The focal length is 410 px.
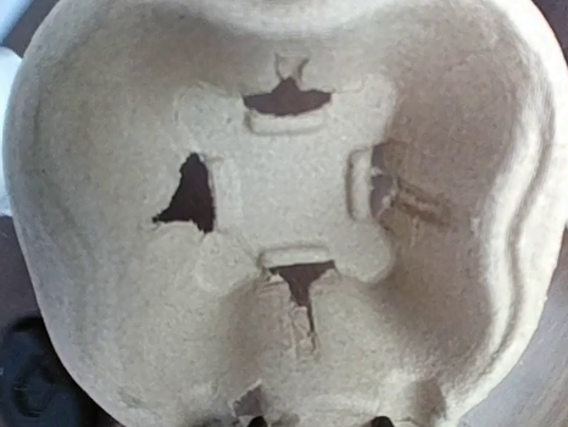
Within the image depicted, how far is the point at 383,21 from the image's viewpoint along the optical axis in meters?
0.061

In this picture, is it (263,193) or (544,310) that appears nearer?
(263,193)

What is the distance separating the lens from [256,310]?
0.102 metres

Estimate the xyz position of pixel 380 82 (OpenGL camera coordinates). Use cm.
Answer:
(2.1, 2.9, -8.6)

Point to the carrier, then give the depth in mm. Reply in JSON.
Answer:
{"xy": [305, 199], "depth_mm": 102}

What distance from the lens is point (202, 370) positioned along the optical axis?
0.294 ft

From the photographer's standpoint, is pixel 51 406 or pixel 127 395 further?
pixel 51 406

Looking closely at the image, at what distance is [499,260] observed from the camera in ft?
0.237

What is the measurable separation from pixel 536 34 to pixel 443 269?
0.181ft

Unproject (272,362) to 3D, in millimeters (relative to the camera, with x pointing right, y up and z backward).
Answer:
(-3, -35, -92)

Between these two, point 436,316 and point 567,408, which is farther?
point 567,408

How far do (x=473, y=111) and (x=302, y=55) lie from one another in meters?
0.035

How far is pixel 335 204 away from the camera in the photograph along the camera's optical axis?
0.103 meters

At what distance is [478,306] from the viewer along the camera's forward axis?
79 mm

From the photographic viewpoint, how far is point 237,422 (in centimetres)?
8.6

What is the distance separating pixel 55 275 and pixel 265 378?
0.169ft

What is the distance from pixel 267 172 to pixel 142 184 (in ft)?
0.101

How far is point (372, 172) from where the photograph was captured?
0.101 metres
